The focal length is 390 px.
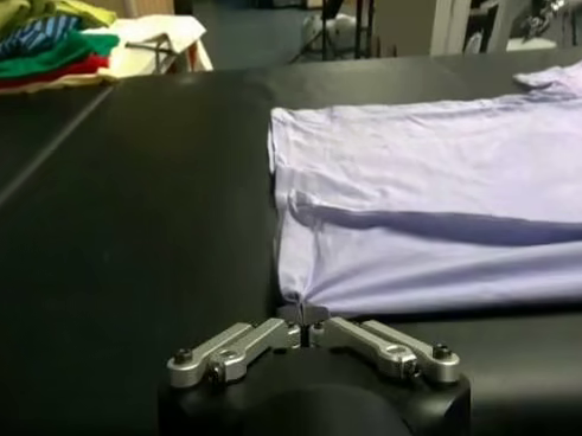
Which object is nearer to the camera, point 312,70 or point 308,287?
point 308,287

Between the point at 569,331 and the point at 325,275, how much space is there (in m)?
0.144

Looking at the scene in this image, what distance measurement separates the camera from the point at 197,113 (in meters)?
0.507

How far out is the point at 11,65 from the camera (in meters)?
0.607

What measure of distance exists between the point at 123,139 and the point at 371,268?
1.122 feet

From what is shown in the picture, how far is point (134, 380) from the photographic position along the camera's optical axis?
0.208m

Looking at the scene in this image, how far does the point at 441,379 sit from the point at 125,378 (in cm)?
16.1

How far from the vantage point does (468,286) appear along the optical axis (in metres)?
0.242

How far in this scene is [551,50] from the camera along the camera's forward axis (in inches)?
24.92

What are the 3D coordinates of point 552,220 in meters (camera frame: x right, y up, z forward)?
(0.193, -0.002, 0.287)

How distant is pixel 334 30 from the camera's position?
3.471m

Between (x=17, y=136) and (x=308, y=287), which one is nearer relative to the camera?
(x=308, y=287)

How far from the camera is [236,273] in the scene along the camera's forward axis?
0.887 feet

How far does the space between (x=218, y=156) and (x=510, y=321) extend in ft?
0.986

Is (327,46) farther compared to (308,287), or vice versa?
(327,46)

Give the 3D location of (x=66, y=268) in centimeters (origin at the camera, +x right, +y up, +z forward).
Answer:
(-16.5, -3.7, 28.3)

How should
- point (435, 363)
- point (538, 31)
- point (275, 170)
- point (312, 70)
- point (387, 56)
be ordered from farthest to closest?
point (538, 31) → point (387, 56) → point (312, 70) → point (275, 170) → point (435, 363)

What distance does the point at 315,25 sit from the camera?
3.624 meters

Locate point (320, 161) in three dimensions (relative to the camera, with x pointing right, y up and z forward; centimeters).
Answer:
(2.8, 5.3, 36.6)

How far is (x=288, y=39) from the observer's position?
4120 mm

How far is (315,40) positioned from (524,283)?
372.3 cm

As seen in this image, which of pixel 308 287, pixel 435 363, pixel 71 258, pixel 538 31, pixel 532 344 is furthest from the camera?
pixel 538 31

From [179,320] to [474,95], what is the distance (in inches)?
18.07
